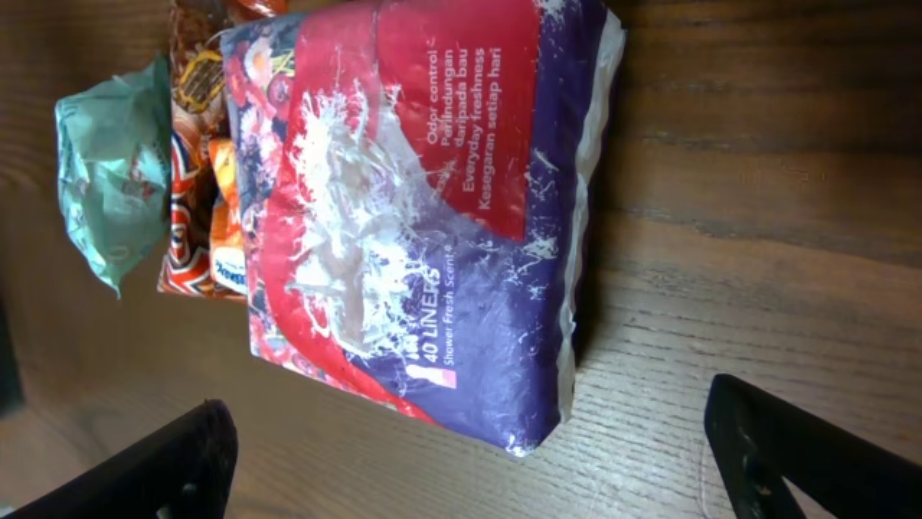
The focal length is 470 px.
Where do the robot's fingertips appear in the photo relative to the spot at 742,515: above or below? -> Above
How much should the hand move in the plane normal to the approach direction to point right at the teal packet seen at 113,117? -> 163 mm left, 41 mm up
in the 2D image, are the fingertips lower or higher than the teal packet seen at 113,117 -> Lower
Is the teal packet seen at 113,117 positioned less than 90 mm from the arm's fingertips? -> No
